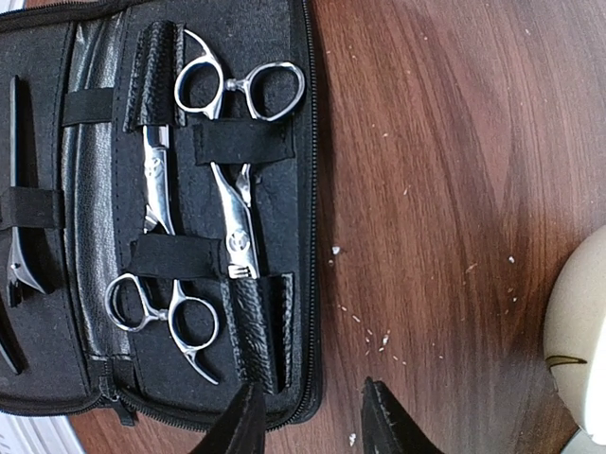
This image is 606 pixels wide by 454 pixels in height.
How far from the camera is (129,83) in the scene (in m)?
0.12

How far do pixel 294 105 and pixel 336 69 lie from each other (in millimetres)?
33

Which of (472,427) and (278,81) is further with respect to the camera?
(472,427)

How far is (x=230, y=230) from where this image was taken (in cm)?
12.4

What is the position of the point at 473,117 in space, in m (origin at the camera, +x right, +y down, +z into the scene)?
(0.080, -0.051, 0.134)

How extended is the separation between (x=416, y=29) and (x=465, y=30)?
29 millimetres

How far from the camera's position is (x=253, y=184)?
0.13m

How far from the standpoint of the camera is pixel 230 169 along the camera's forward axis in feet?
0.41

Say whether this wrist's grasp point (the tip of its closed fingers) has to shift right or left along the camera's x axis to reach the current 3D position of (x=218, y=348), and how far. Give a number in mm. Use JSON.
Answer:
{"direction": "left", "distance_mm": 42}

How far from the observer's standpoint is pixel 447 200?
0.448 ft

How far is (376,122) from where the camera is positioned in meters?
0.13

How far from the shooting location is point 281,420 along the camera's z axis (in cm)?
12.9

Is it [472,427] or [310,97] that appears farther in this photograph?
[472,427]

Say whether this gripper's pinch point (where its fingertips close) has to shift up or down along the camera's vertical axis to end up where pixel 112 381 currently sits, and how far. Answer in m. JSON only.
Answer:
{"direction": "down", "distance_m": 0.025}

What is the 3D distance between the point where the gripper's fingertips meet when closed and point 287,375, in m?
0.04

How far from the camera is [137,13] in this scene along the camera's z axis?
0.12 m

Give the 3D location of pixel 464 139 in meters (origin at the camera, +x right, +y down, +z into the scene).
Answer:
(0.073, -0.040, 0.135)

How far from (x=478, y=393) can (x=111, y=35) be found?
0.897 ft

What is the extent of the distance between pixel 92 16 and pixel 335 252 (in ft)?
0.59

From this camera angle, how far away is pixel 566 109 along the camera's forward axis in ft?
0.44

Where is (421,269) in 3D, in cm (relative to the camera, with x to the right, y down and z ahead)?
(5.1, 2.0, 13.8)

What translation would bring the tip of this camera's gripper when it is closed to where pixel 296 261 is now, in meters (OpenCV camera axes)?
(-0.006, -0.040, 0.036)

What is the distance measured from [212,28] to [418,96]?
100mm

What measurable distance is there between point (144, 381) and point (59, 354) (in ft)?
0.17
